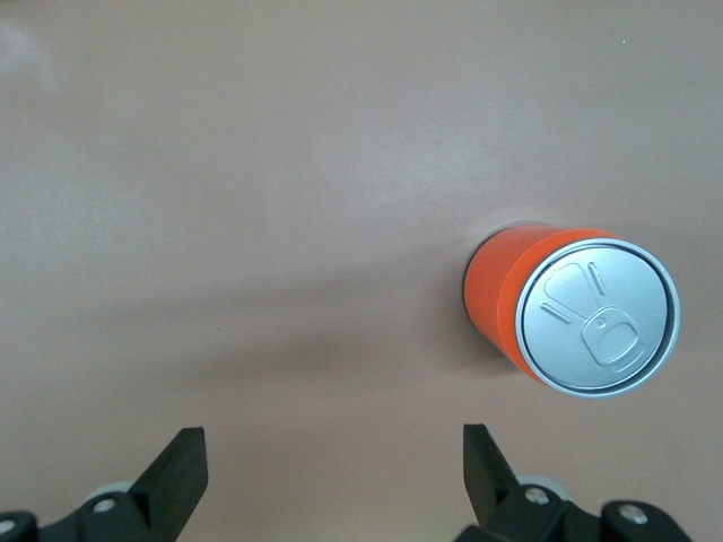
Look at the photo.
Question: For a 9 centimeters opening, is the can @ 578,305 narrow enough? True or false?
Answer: false

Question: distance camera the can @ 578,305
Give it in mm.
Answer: 437 millimeters or so.

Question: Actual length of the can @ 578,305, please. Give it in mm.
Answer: Around 250 millimeters, longest side.

